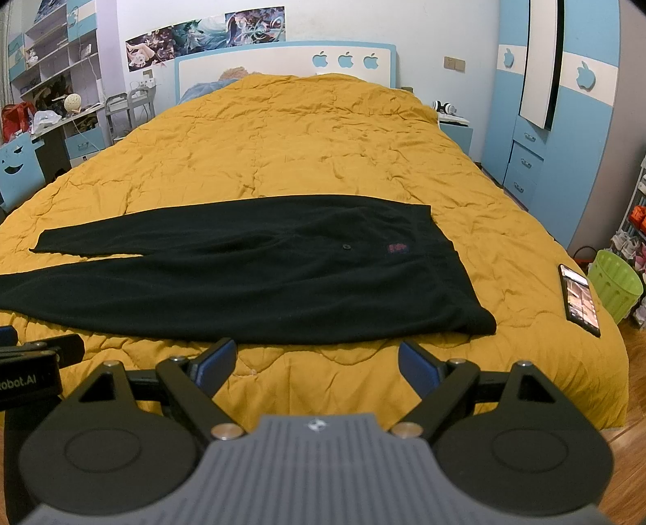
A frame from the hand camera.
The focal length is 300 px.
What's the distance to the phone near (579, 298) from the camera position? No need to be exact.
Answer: 45cm
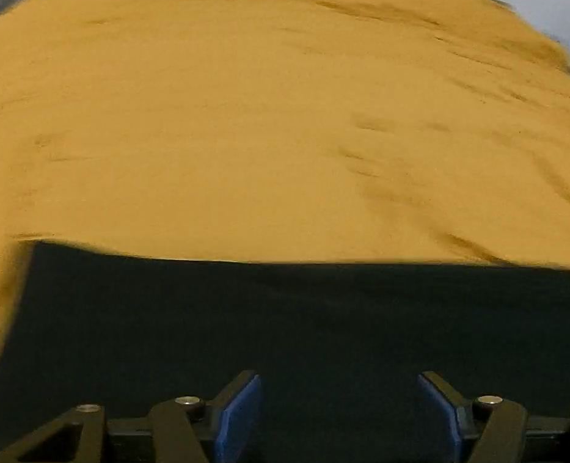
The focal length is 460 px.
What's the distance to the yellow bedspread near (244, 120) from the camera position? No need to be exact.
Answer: 49cm
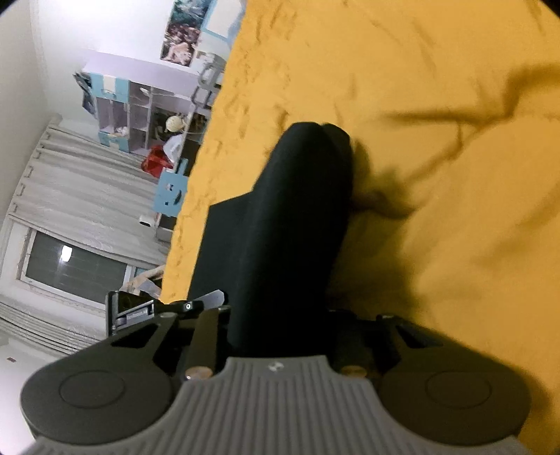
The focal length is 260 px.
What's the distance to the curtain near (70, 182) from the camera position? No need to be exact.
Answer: 229cm
